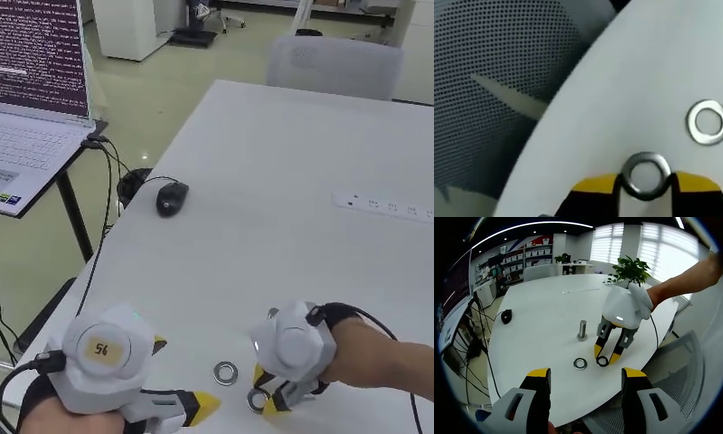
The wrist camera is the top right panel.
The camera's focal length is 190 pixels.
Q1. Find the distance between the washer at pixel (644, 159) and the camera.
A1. ~12.3 centimeters

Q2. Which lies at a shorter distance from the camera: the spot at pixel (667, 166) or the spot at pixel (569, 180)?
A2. The spot at pixel (667, 166)

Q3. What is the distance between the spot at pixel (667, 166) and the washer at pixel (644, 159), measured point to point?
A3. ~1.7 centimeters

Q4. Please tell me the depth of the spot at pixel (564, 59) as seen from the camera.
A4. ~21.0 centimeters

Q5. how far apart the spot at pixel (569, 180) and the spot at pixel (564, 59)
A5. ~12.9 centimeters

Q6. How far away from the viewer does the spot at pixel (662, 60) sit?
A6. ~14.6 centimeters

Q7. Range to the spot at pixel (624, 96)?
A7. ~14.7 centimeters

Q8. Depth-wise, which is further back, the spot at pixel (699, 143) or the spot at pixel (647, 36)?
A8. The spot at pixel (647, 36)

